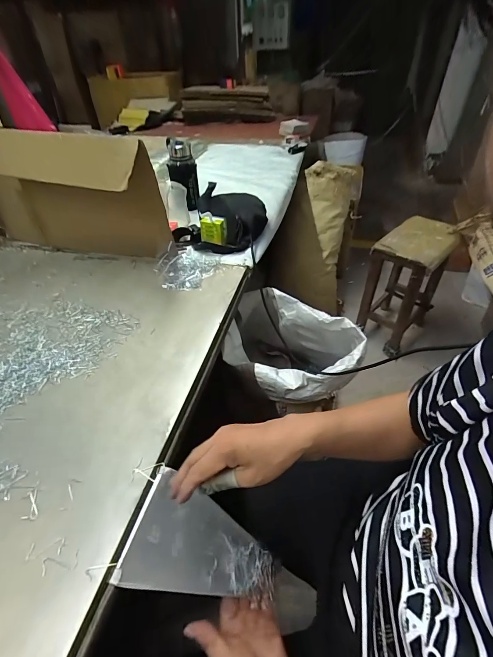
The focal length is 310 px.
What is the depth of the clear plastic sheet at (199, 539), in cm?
38.7
